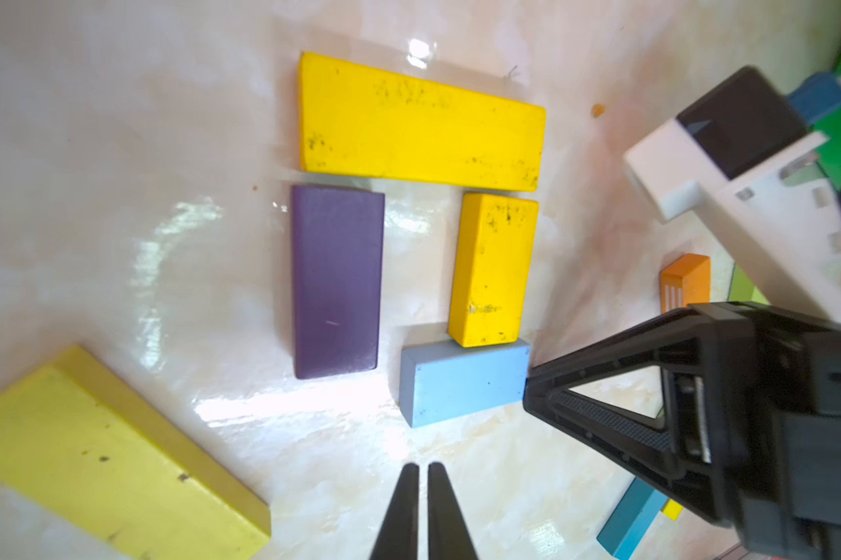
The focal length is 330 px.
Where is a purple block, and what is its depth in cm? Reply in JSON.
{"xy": [337, 215], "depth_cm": 10.5}
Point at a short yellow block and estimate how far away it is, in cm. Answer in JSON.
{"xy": [498, 220], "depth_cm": 13.2}
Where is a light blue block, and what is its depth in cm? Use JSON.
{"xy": [455, 381], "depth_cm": 14.1}
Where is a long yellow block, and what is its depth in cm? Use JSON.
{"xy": [67, 437], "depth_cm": 9.2}
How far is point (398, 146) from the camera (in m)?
0.107
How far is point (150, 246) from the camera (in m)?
0.098
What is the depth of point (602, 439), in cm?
14.1
